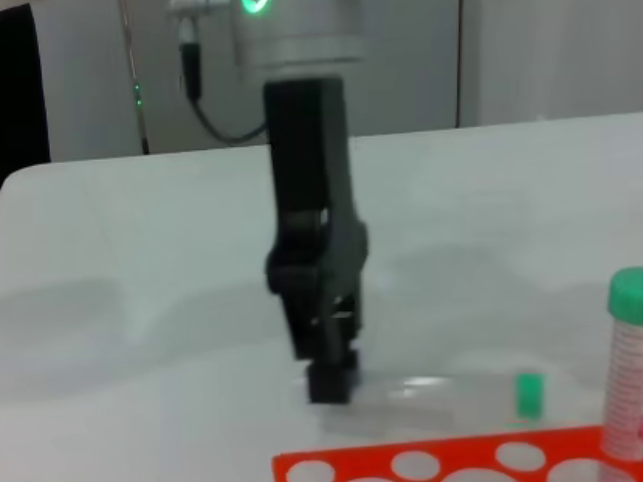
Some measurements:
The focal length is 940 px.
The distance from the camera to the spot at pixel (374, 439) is 440 millimetres.
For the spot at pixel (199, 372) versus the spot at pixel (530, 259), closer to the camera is the spot at pixel (199, 372).
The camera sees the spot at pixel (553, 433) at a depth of 345 millimetres.
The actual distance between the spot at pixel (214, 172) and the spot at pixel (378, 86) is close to 1141 millimetres.
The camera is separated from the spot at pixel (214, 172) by 727 millimetres.
